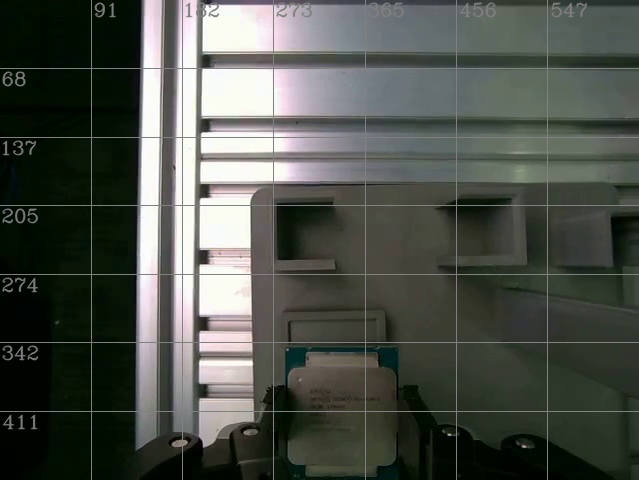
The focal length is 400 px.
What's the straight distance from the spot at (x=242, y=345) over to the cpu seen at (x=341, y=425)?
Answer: 9.9 cm
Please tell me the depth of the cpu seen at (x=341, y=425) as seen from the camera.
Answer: 15.3 cm
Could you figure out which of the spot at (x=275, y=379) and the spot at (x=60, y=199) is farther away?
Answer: The spot at (x=60, y=199)
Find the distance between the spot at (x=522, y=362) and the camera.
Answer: 22.9 cm
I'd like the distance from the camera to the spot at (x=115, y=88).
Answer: 107.2 cm
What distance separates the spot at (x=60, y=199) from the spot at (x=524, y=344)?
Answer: 121.1 cm
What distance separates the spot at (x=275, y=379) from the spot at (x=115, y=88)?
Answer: 111.8 cm
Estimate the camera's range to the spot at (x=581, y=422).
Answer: 22.9 cm
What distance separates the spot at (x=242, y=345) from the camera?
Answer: 23.6 cm
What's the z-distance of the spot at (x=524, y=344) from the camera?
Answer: 20.2 cm
